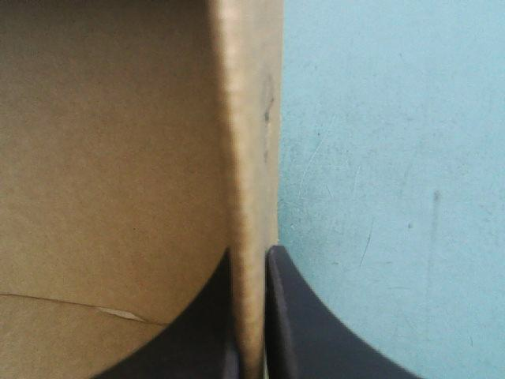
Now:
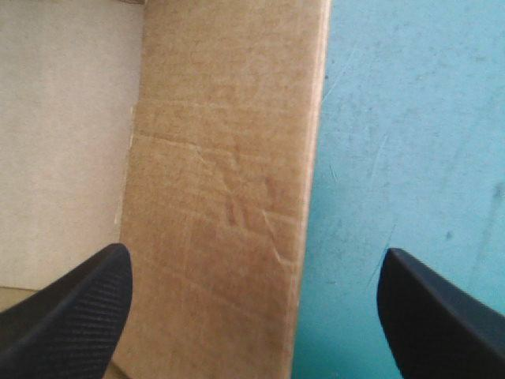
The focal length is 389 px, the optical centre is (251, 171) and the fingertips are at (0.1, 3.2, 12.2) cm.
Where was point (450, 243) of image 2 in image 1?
[411, 231]
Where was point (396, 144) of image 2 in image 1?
[366, 171]
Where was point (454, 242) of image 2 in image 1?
[413, 231]
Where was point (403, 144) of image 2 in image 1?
[371, 171]
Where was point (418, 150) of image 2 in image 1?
[381, 173]
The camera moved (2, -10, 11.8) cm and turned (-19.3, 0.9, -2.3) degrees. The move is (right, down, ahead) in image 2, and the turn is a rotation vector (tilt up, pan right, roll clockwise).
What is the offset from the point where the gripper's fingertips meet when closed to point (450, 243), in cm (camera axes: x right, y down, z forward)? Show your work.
In image 1: (411, 231)
Lens distortion: small
Corrected for the turn = (411, 231) rotated by (19.3, -0.9, 2.3) degrees = (404, 105)
Shift in y = 105 - 243 = -138 px
Pixels from centre = 105 - 171 = -66 px
Depth = (focal length * move down - pixels from centre * move ahead) / shift = (389 * (-10) - (-66) * 11.8) / (-138) = (-3890 - (-778.8)) / (-138) = -3111.2 / (-138) = 22.5 cm
Right of the camera = (x - centre x) * depth / focal length = (450 - 251) * 22.5 / 389 = 11.5 cm
Down from the camera = (y - centre y) * depth / focal length = (243 - 171) * 22.5 / 389 = 4.2 cm
Offset = (right, down, depth) - fingertips = (11.5, 4.2, 22.5) - (0.1, 3.2, 12.2) = (11.4, 1.0, 10.3) cm
Between the fingers? no
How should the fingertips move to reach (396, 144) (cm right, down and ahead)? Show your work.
In image 1: (366, 171)
Lens distortion: small
Corrected for the turn = (366, 171) rotated by (19.3, -0.9, 2.3) degrees = (368, 40)
Shift in y = 40 - 144 = -104 px
Pixels from centre = 40 - 171 = -131 px
Depth = (focal length * move down - pixels from centre * move ahead) / shift = (389 * (-10) - (-131) * 11.8) / (-104) = (-3890 - (-1545.8)) / (-104) = -2344.2 / (-104) = 22.5 cm
Right of the camera = (x - centre x) * depth / focal length = (396 - 251) * 22.5 / 389 = 8.4 cm
Down from the camera = (y - centre y) * depth / focal length = (144 - 171) * 22.5 / 389 = -1.6 cm
Offset = (right, down, depth) - fingertips = (8.4, -1.6, 22.5) - (0.1, 3.2, 12.2) = (8.3, -4.8, 10.3) cm
Between the fingers? no
